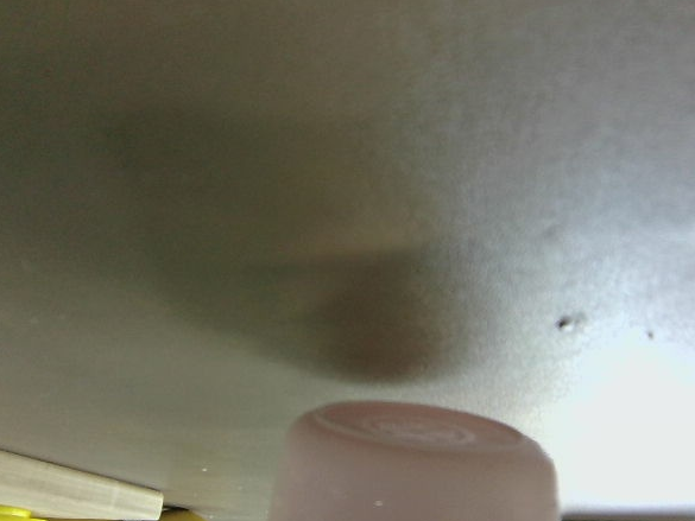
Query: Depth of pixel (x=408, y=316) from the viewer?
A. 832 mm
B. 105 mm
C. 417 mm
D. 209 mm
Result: B
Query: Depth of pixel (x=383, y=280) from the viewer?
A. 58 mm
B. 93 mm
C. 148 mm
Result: B
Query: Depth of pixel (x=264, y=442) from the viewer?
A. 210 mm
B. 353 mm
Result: A
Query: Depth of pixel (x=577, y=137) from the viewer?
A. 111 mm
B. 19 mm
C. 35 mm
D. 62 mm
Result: D
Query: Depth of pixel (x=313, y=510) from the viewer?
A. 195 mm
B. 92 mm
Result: B
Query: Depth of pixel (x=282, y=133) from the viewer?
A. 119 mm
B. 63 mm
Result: B
